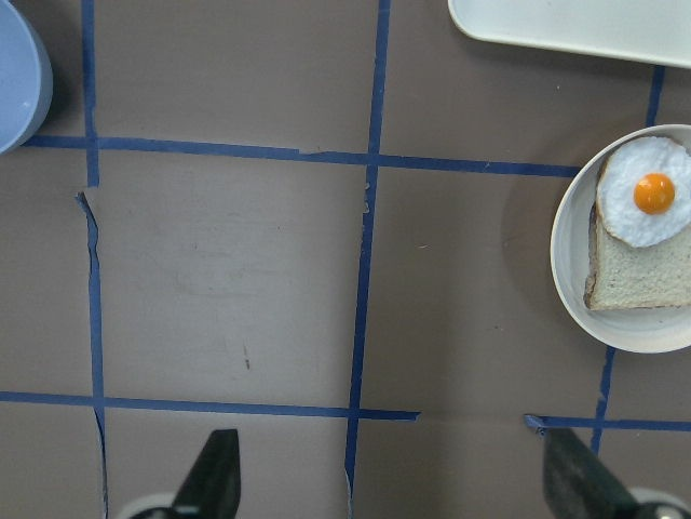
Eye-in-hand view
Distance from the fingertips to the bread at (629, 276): 369 millimetres.
